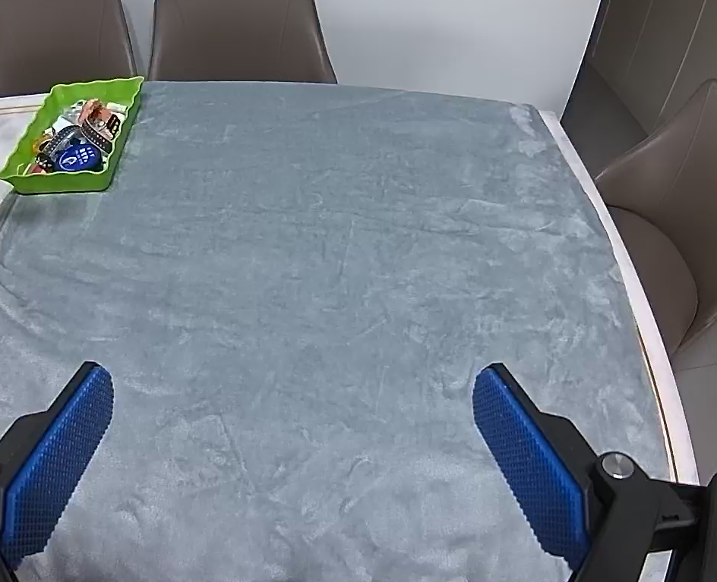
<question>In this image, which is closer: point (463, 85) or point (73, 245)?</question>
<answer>Weighing point (463, 85) against point (73, 245) for camera distance, the nearer is point (73, 245).</answer>
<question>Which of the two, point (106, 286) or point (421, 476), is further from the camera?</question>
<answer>Depth comparison of point (106, 286) and point (421, 476): the farther is point (106, 286).</answer>
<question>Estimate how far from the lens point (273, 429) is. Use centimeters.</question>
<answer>Looking through the camera, point (273, 429) is about 40.2 centimetres away.</answer>
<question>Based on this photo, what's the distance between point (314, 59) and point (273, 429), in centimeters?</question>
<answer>Point (314, 59) and point (273, 429) sit about 98.5 centimetres from each other.</answer>
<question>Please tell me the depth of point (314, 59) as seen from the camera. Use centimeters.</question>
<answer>The range from the camera to point (314, 59) is 108.4 centimetres.</answer>
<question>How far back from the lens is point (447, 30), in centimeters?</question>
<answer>Seen from the camera, point (447, 30) lies at a depth of 115.6 centimetres.</answer>
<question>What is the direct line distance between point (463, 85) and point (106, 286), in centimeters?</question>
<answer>A string stretched from point (463, 85) to point (106, 286) would measure 120.8 centimetres.</answer>
